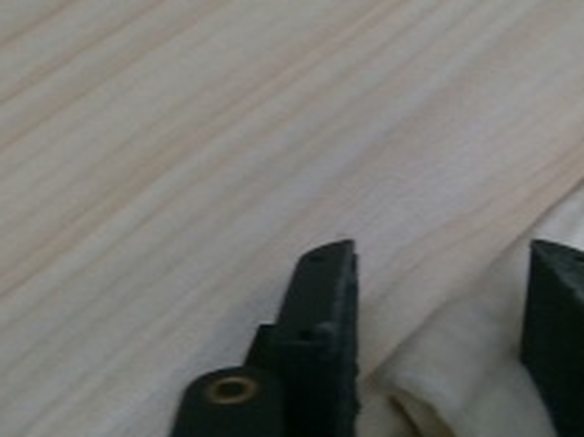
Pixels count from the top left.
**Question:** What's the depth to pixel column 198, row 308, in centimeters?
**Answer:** The depth is 11.9 cm.

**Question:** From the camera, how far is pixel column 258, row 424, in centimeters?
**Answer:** The depth is 6.4 cm.

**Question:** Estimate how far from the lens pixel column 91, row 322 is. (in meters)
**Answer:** Pixel column 91, row 322 sits about 0.121 m away.

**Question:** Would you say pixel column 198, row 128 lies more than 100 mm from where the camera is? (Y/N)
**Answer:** Y.

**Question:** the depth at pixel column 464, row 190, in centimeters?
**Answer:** Roughly 12.1 cm.

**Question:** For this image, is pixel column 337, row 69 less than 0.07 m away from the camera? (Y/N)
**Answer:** N.

